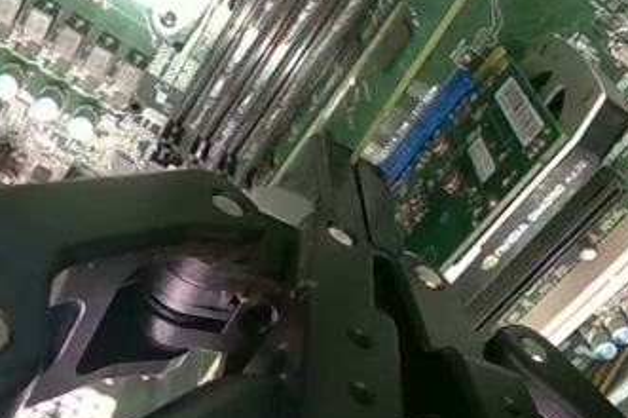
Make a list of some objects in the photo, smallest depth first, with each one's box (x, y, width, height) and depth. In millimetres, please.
1. green expansion card: [395, 49, 165, 215], 198 mm
2. blue connector slot: [381, 70, 95, 114], 228 mm

